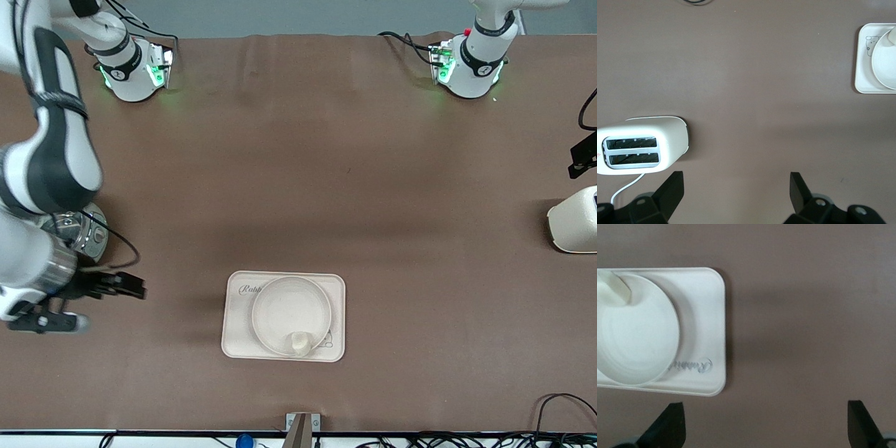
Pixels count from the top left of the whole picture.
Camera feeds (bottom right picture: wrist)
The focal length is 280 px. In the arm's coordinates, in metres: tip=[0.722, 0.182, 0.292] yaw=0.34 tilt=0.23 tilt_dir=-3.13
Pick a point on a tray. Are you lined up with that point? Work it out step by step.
Tray: pixel (708, 334)
Where the gripper would land: (814, 334)
Offset right in the image ≈ -0.184 m
Offset up in the image ≈ -0.002 m
Image right, in the arm's axes = (cos(yaw), sin(yaw)) = (cos(0.34), sin(0.34)) = (0.943, 0.333)
Image up, in the arm's axes = (-sin(yaw), cos(yaw)) = (-0.333, 0.943)
Move = offset right × image right + offset up × image up = -0.184 × (0.943, 0.333) + (-0.002) × (-0.333, 0.943) = (-0.173, -0.063) m
Target = tip + move = (0.722, 0.182) + (-0.173, -0.063) = (0.549, 0.119) m
Distance to move = √((-0.173)² + (-0.063)²) = 0.184 m
Lined up (within 0.02 m)? 0.184 ≥ 0.02, so no
